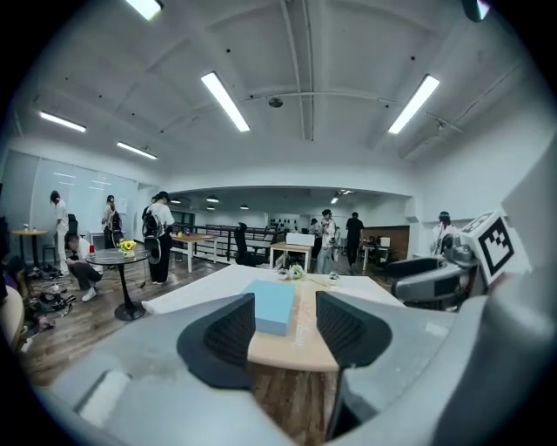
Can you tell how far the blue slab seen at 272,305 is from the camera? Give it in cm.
46.7 cm
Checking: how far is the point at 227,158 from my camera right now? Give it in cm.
332.9 cm
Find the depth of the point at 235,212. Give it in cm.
573.2 cm
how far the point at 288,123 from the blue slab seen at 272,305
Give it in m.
3.478 m
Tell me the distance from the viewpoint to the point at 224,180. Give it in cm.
335.9 cm
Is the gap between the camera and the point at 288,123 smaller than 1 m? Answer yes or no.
no
